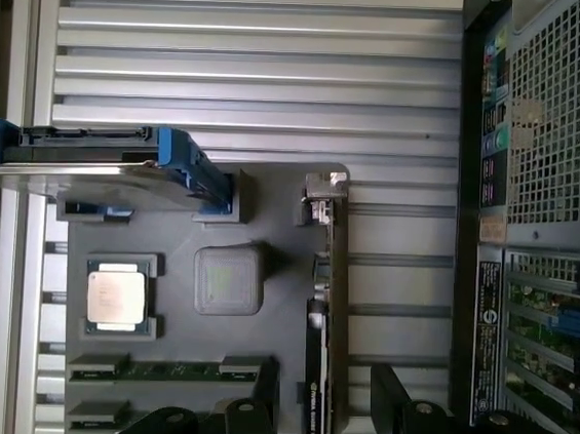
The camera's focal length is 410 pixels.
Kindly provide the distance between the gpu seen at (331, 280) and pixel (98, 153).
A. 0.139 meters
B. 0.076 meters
A
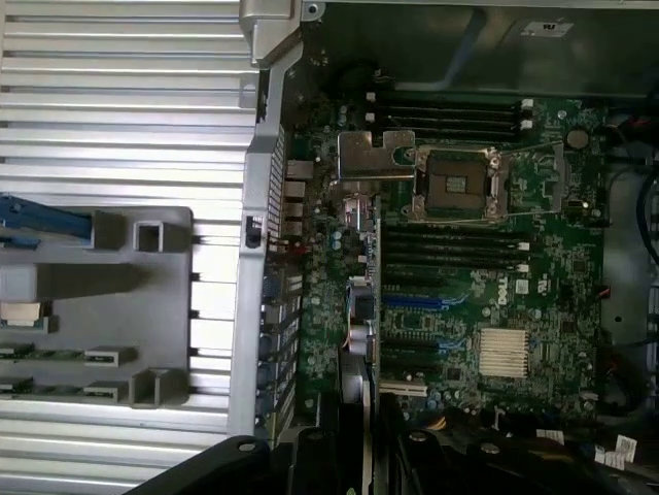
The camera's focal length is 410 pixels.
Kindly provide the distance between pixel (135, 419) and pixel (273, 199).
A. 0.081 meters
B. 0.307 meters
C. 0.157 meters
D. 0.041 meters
B
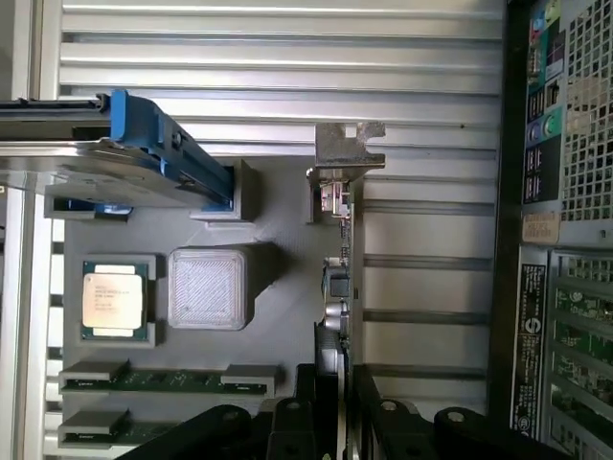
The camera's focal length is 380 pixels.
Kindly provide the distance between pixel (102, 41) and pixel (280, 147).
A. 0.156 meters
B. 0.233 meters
A
